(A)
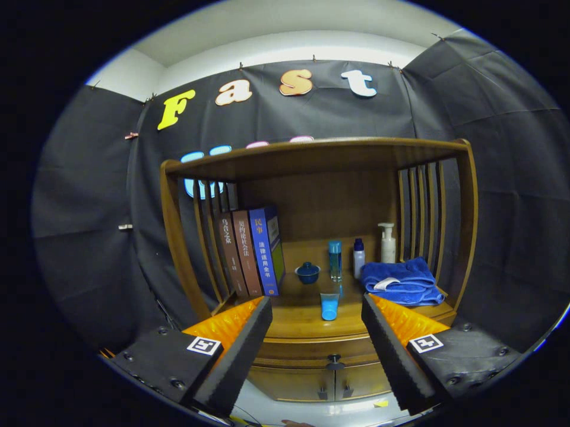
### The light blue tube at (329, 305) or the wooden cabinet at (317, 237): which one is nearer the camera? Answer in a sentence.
The light blue tube sits closer.

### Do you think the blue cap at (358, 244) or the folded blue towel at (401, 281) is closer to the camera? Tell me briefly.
The folded blue towel, it seems.

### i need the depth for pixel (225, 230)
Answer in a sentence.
The depth is 53.6 centimeters.

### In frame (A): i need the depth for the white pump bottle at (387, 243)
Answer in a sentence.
That's 50.7 centimeters.

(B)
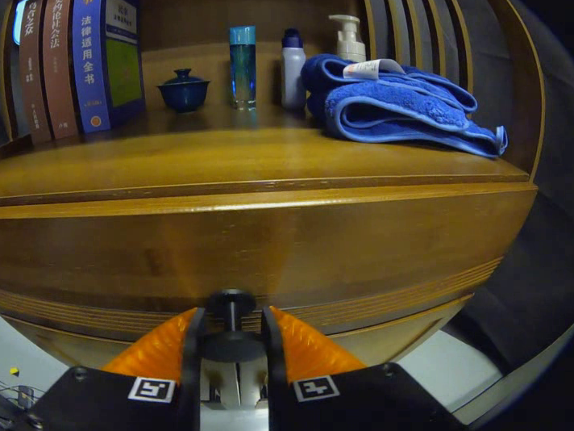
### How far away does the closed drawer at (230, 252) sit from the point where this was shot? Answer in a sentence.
It's about 11.5 centimeters away.

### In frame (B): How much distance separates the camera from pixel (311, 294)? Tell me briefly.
Estimated at 14.5 centimeters.

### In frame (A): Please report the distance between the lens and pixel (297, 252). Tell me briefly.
Depth: 65.9 centimeters.

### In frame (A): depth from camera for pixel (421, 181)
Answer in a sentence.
I'd say 45.3 centimeters.

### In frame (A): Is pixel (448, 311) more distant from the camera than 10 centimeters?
yes

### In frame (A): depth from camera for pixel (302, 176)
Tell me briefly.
Roughly 62.9 centimeters from the viewpoint.

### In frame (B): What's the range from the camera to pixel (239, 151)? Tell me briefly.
Depth: 14.9 centimeters.

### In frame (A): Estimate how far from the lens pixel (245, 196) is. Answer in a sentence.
Its depth is about 66.9 centimeters.

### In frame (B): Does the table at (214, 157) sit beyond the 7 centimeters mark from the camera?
yes

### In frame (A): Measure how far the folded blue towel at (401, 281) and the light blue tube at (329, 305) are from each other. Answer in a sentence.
It's about 19.1 centimeters.

